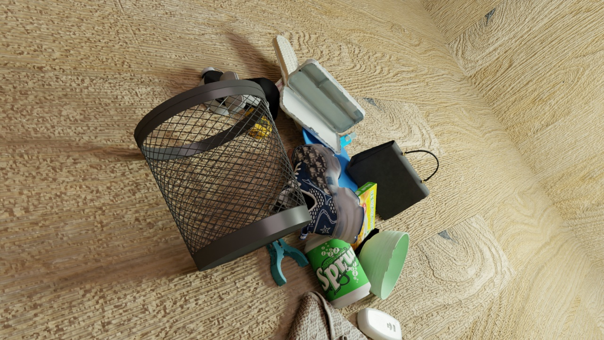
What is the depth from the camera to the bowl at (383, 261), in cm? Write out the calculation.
Edge pixels: (399, 231), (377, 297)
Physical size across the view ≈ 15.0 cm
Size in pixels = √((399 − 377)² + (297 − 231)²) = 70 px
Focal length ≈ 430 px
Distance from the camera = focal length × physical size ÷ size in pixels = 430 × 15.0 ÷ 70 = 92.1 cm
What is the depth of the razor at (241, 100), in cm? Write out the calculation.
Edge pixels: (224, 100), (266, 100)
Physical size across the view ≈ 8.9 cm
Size in pixels = 266 − 224 = 42 px
Distance from the camera = focal length × physical size ÷ size in pixels = 430 × 8.9 ÷ 42 = 91.1 cm
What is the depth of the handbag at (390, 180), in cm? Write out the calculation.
Edge pixels: (360, 186), (421, 150)
Physical size across the view ≈ 17.9 cm
Size in pixels = √((421 − 360)² + (186 − 150)²) = 71 px
Distance from the camera = focal length × physical size ÷ size in pixels = 430 × 17.9 ÷ 71 = 108.4 cm
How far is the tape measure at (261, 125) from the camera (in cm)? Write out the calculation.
Edge pixels: (253, 108), (254, 137)
Physical size across the view ≈ 6.6 cm
Size in pixels = √((254 − 253)² + (137 − 108)²) = 29 px
Distance from the camera = focal length × physical size ÷ size in pixels = 430 × 6.6 ÷ 29 = 97.9 cm
